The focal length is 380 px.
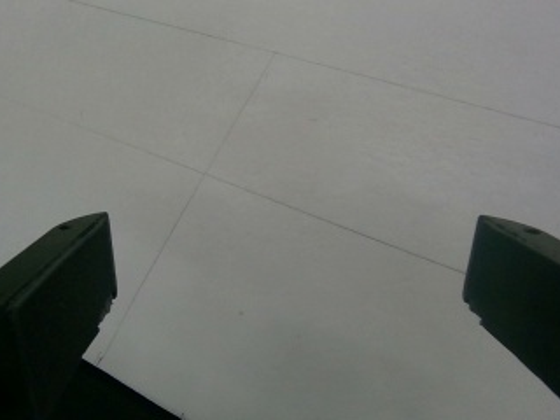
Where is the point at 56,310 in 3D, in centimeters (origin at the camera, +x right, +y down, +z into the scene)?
(-4.0, 1.8, 6.5)

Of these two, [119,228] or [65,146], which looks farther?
[65,146]

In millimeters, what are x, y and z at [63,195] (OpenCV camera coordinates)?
(-123, -9, 208)

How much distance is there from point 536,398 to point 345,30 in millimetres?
214

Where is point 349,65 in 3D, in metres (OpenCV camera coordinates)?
(0.041, -0.086, 0.230)

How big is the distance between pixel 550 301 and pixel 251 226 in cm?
13.7

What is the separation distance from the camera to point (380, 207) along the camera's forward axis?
0.194 metres

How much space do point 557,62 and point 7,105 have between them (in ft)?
1.096

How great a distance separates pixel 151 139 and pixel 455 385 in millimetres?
196

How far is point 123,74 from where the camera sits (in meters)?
0.241

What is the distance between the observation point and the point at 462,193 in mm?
194

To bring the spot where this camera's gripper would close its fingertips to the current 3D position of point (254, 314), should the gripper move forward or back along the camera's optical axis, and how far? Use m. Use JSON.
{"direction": "forward", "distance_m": 0.064}

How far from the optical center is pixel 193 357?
6.71 inches

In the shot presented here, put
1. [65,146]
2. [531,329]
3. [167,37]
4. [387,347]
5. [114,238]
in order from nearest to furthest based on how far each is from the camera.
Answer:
[531,329] < [387,347] < [114,238] < [65,146] < [167,37]

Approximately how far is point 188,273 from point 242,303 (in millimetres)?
31

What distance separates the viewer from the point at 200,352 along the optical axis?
17.1cm

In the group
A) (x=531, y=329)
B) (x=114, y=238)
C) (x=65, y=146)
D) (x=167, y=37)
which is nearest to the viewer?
(x=531, y=329)

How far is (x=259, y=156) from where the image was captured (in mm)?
210

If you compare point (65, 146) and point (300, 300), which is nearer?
point (300, 300)

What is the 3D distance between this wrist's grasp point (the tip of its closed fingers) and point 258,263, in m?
0.077

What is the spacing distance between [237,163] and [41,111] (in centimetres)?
13.8

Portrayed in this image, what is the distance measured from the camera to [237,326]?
0.574ft

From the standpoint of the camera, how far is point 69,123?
0.228 metres

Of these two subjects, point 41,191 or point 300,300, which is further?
point 41,191

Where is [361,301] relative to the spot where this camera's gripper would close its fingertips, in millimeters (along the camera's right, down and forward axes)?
(36, 36, 64)

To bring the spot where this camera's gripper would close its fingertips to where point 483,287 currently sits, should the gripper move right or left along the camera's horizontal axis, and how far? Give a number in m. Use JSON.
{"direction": "right", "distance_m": 0.046}

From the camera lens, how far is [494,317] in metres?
0.089
